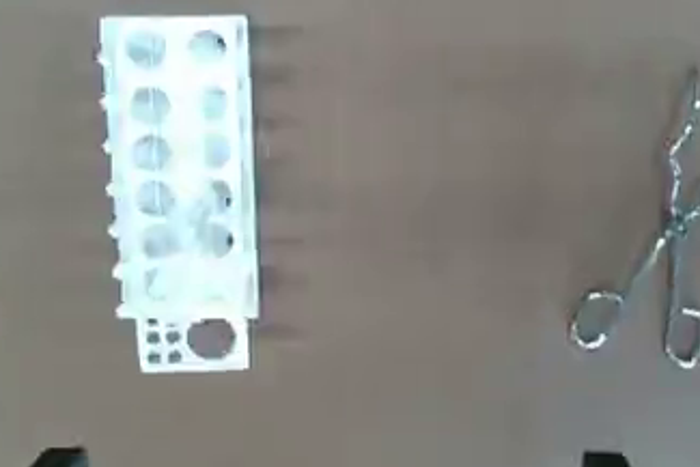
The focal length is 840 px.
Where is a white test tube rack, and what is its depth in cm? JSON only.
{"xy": [177, 190], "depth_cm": 51.0}
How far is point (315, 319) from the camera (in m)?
0.637
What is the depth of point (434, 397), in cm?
66.0
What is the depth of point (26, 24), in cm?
57.1
